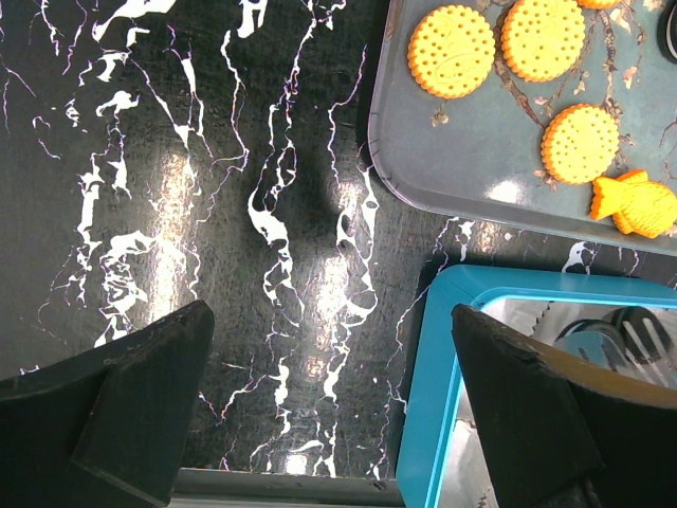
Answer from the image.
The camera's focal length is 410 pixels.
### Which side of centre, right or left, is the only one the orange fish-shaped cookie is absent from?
left

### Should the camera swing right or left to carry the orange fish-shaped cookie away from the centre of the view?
left

